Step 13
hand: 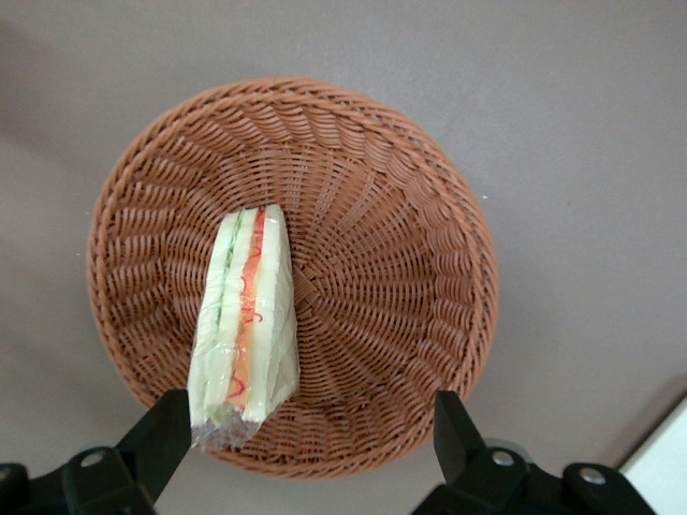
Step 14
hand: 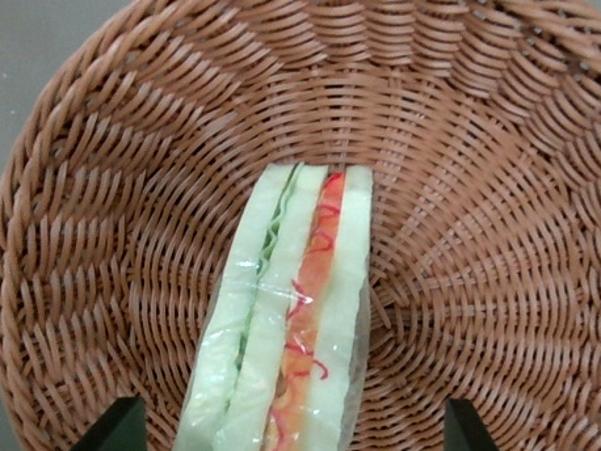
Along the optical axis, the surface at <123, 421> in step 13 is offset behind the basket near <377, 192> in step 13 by 3.6 inches.
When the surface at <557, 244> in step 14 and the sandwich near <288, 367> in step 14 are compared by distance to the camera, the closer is the sandwich near <288, 367> in step 14.
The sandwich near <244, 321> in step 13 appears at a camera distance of 10.1 inches.
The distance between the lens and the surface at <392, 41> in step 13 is 11.6 inches.
